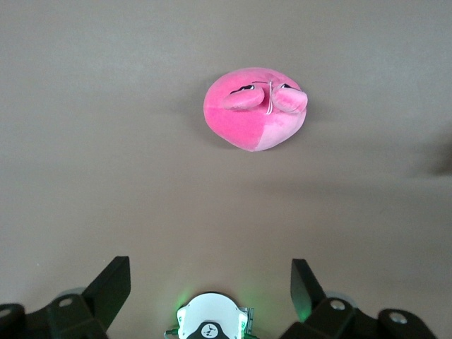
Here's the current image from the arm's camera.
Which way should the end effector shift to line up with the pink toy, left or right?
1. right 2. left
=> 1
Determine the axial distance between the fingertips and the pink toy.
1. 0.266 meters 2. 0.441 meters
=> 1
